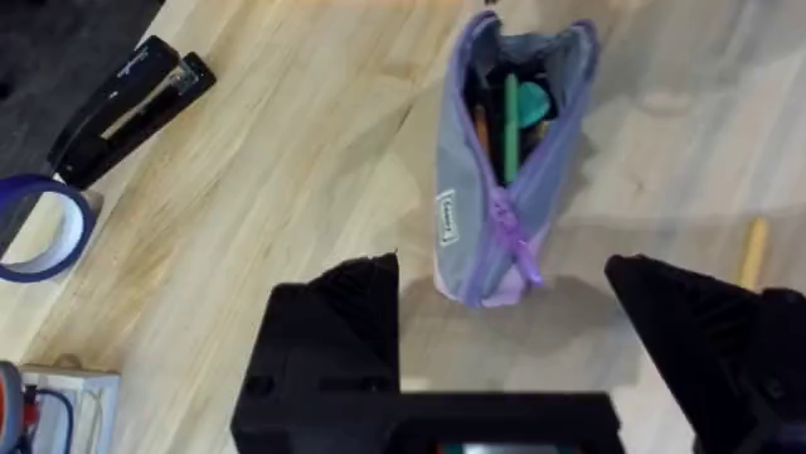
Q: How long is the bag at 494,218 in reality? Use a full sentence.
A: The true length of the bag at 494,218, not its pixel size, is 0.224 m.
Q: Need the black stapler at 155,86's length. Use a full sentence.
A: The estimated length of the black stapler at 155,86 is 0.172 m.
Q: Along the viewing direction, how far away is the blue tape roll at 59,256? Use a full sentence.
A: The distance from the camera to the blue tape roll at 59,256 is 0.444 m.
Q: Find the depth of the green pen at 510,83. Use a full sentence.
A: By my estimate, the green pen at 510,83 is 0.382 m from the camera.
Q: How far away does the small white label at 446,199 sit from the point where this was shot? Use a full sentence.
A: The small white label at 446,199 lies at roughly 0.347 m from the camera.
Q: Of the bag at 494,218 and the black stapler at 155,86, which is a longer way from the camera? Use a full sentence.
A: Between the bag at 494,218 and the black stapler at 155,86, the more distant from the lens is the black stapler.
Q: How much jaw opening does the bag at 494,218 require? Use a full sentence.
A: To fit around the bag at 494,218, the fingers should spread 0.095 m.
